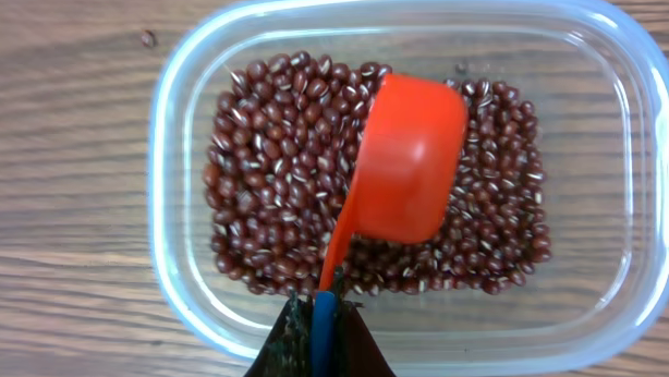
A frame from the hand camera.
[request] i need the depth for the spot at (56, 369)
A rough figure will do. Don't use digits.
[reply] One hundred eighty-five millimetres.
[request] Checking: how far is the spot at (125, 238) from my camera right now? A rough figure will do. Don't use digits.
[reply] One hundred eighty-five millimetres.
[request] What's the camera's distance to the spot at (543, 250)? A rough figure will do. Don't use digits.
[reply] One hundred forty-four millimetres.
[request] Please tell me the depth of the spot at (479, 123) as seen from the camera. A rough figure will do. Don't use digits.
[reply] One hundred fifty-two millimetres.
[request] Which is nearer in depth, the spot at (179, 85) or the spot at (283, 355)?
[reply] The spot at (283, 355).
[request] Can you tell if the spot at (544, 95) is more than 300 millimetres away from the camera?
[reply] No.
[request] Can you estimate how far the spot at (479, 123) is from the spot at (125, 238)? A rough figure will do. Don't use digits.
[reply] One hundred eighty-four millimetres.
